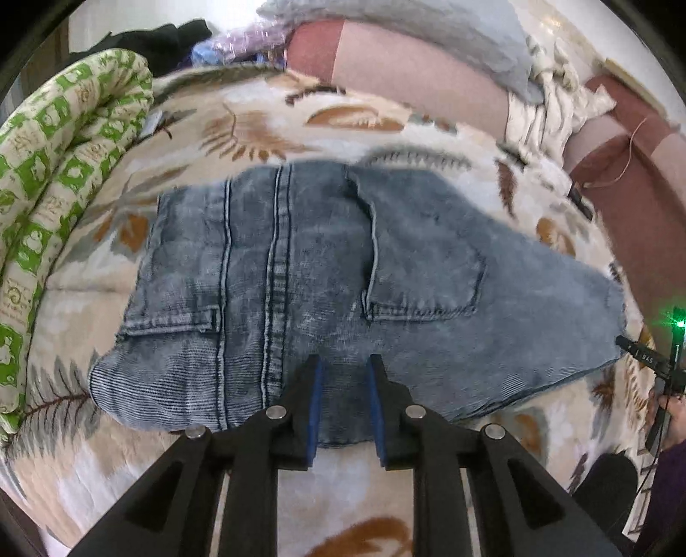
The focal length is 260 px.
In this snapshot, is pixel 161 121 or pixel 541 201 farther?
pixel 541 201

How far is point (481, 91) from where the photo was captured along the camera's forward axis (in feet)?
1.285

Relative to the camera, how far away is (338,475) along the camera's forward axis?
12.9cm

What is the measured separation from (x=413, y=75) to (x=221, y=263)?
0.537 m

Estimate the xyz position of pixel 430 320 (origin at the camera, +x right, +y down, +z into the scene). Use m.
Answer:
(0.055, 0.015, 0.157)

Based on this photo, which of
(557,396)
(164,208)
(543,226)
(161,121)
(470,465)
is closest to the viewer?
(470,465)

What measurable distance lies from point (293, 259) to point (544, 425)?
0.259m

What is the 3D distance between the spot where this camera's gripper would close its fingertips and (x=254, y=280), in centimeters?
6.3

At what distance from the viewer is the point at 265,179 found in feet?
0.536

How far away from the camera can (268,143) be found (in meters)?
0.268

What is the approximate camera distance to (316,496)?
11.9cm

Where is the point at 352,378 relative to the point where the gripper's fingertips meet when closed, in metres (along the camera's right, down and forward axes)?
(0.005, 0.009, 0.001)

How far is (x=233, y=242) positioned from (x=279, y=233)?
28mm

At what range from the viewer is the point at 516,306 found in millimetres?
190

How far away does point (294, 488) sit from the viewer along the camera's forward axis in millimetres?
119

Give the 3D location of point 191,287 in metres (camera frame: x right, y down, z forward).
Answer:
(-0.082, -0.004, 0.127)

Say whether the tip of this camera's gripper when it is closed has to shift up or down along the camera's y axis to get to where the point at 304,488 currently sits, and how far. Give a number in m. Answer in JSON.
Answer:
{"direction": "down", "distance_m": 0.076}

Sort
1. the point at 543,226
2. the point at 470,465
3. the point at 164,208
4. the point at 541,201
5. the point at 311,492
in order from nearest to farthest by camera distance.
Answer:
1. the point at 470,465
2. the point at 311,492
3. the point at 164,208
4. the point at 543,226
5. the point at 541,201

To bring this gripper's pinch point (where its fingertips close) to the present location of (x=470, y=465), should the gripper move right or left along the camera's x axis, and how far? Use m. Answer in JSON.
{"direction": "right", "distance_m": 0.040}

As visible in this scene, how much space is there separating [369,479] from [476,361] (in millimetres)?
103

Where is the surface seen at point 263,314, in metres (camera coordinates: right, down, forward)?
(-0.039, 0.009, 0.129)

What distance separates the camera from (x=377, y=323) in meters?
0.145

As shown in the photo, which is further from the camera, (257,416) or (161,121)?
(161,121)

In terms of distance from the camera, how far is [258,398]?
115 millimetres

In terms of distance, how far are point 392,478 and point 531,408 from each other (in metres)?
0.145

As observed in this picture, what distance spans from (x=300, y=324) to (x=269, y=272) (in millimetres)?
33

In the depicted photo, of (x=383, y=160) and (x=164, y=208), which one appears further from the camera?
(x=383, y=160)
